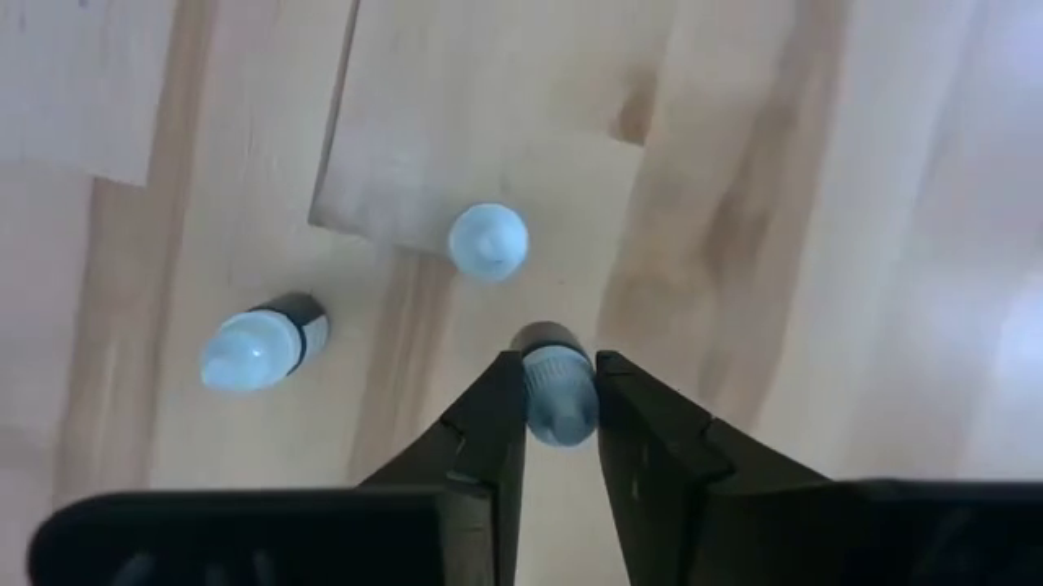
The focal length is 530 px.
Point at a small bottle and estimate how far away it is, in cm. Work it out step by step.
Location: (269, 339)
Edge pixels: (248, 311), (278, 380)
Size in the image = sqrt((278 - 248)**2 + (380 - 311)**2) = 75 px
Actual size ~ 1.7 cm
Depth = focal length * actual size / size in the image = 530 * 1.7 / 75 = 12.0 cm
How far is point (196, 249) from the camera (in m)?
0.145
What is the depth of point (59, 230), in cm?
14.2
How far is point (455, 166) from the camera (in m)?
0.149
